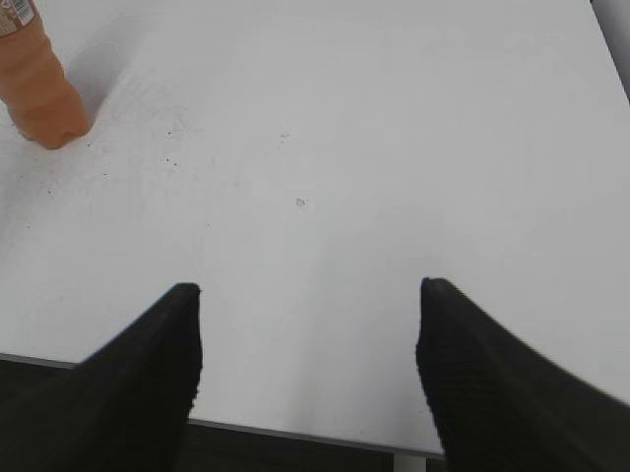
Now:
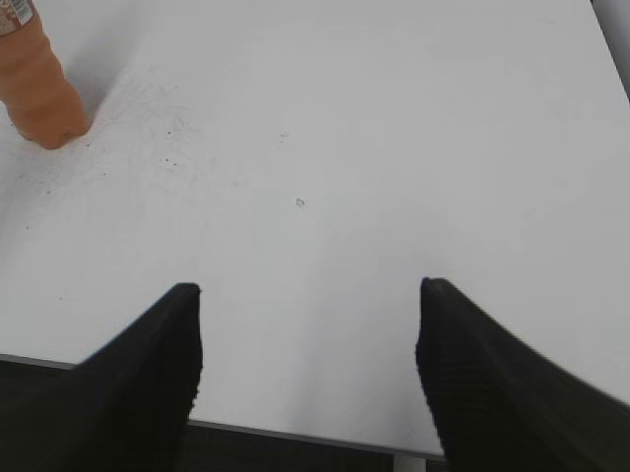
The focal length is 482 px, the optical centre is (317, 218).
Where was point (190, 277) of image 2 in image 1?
[189, 277]
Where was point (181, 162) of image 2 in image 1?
[181, 162]
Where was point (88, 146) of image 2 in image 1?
[88, 146]
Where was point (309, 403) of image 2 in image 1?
[309, 402]
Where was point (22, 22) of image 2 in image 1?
[23, 22]
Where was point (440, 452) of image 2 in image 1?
[440, 451]
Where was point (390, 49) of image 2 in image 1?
[390, 49]
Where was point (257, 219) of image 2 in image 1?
[257, 219]
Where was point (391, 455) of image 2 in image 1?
[391, 454]
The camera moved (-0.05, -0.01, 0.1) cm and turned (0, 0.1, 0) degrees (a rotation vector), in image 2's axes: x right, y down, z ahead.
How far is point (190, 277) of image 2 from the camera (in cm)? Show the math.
Match in image 1: (189, 277)
Lens distortion: small
Corrected for the turn = (189, 277) rotated by (0, -0.1, 0) degrees = (188, 277)
Parallax in x = 188 − 190 = -2 px, too small to triangulate
Depth by eye ≈ 37.1 cm
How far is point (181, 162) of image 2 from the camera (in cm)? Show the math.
Match in image 1: (181, 162)
Lens distortion: small
Corrected for the turn = (181, 162) rotated by (0, -0.1, 0) degrees = (180, 162)
Parallax in x = 180 − 181 = -1 px, too small to triangulate
Depth by eye ≈ 44.3 cm
